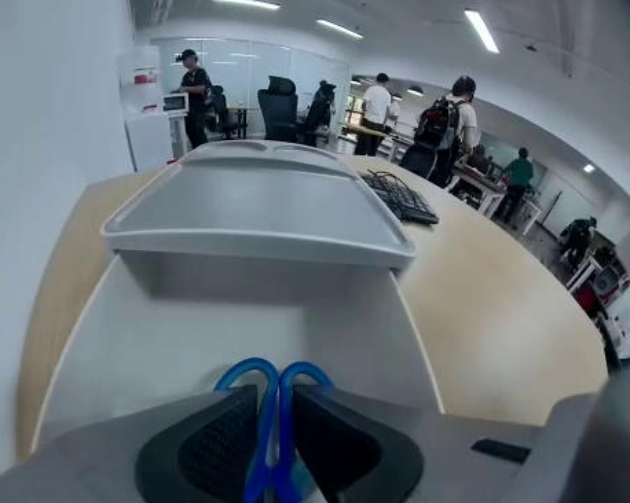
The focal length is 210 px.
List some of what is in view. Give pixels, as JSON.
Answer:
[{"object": "scissors", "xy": [267, 445]}]

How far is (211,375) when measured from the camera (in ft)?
0.355

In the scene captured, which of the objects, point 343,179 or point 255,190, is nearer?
point 255,190

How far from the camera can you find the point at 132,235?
0.082m

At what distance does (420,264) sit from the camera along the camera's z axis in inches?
11.03

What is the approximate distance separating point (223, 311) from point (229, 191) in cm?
9.0

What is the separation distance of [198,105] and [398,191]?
10.797 ft

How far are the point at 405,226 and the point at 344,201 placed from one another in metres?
0.236

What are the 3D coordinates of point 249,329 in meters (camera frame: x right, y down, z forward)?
(-0.047, 0.057, 0.139)

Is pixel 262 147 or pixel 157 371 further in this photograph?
pixel 262 147

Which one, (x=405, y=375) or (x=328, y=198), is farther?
(x=328, y=198)

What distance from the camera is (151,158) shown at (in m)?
1.131

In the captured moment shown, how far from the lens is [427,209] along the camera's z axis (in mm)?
398

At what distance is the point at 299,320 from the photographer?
0.155 metres

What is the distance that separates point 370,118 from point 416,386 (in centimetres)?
424.6

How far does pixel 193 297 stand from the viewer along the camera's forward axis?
0.133 m

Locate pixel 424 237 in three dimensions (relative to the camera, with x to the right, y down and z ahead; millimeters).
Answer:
(187, -28, 353)

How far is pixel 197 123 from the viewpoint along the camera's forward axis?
254.1 centimetres
